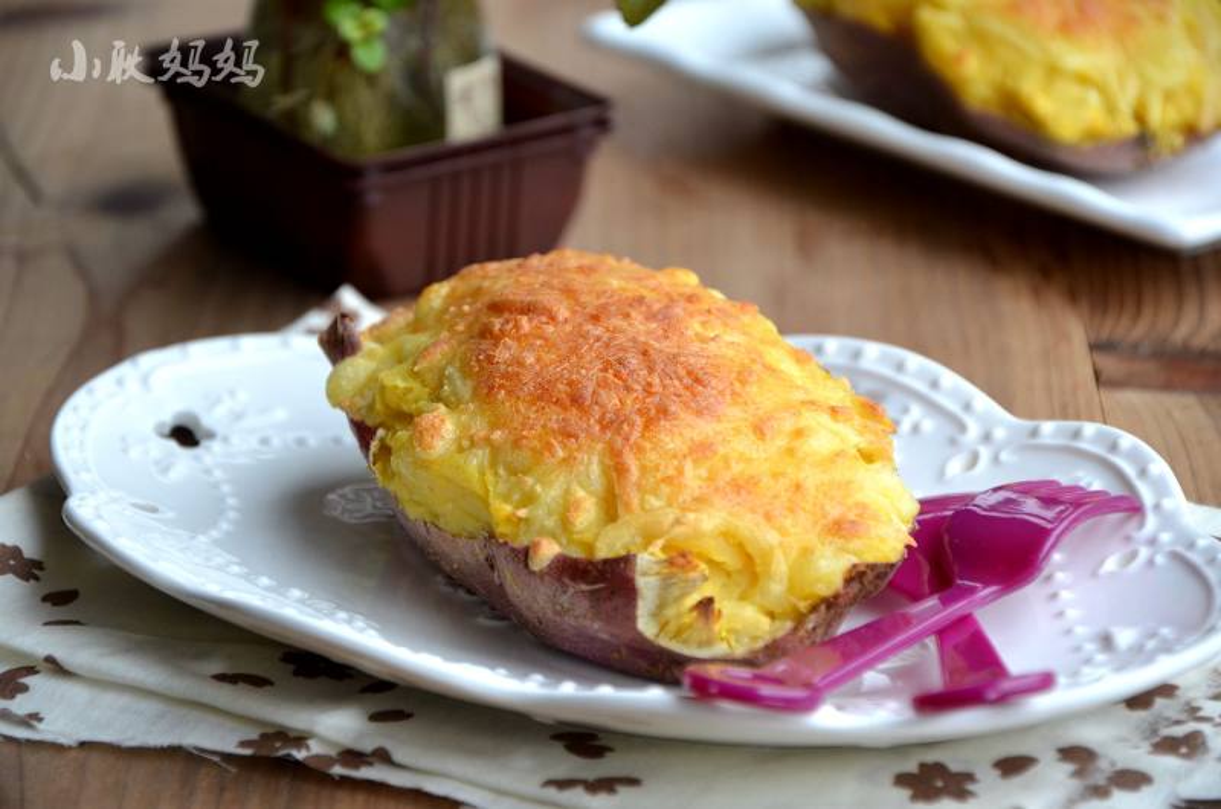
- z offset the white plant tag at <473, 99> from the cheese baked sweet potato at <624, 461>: 0.247 meters
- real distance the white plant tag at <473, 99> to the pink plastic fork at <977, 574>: 0.273 meters
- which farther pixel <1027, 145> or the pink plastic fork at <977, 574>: pixel <1027, 145>
